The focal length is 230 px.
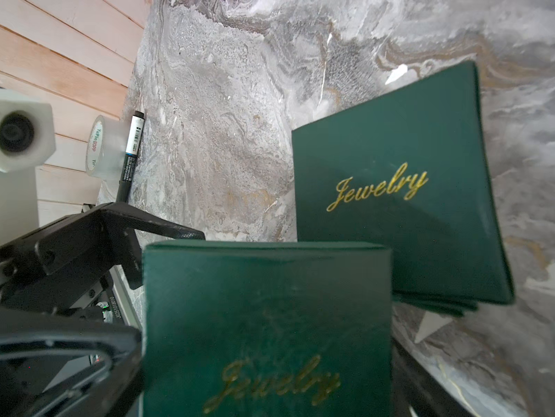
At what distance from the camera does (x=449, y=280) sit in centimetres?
9.1

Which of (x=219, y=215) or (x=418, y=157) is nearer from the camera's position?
(x=418, y=157)

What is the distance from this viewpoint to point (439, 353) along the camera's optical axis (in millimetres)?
117

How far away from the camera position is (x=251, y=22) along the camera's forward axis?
0.232 metres

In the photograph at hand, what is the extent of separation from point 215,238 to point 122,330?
0.142 metres

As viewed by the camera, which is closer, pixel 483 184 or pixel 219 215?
pixel 483 184

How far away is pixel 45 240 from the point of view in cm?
12.1

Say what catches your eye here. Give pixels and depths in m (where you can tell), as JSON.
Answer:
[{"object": "tabletop", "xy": [221, 126], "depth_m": 0.243}, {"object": "green box", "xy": [267, 325]}]

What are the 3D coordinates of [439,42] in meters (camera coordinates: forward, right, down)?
(0.131, 0.090, -0.086)

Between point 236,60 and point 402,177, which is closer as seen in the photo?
point 402,177

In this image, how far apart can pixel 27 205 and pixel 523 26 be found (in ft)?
0.863

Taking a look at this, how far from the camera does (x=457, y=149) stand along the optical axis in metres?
0.093

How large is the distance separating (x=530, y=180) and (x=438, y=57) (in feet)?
0.245

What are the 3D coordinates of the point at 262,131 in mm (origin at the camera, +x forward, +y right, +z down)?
(206, -14, -64)

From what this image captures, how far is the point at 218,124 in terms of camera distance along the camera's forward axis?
0.809 feet

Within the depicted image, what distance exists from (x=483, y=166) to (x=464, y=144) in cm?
1.0

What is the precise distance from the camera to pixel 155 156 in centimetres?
32.9

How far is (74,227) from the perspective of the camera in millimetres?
140
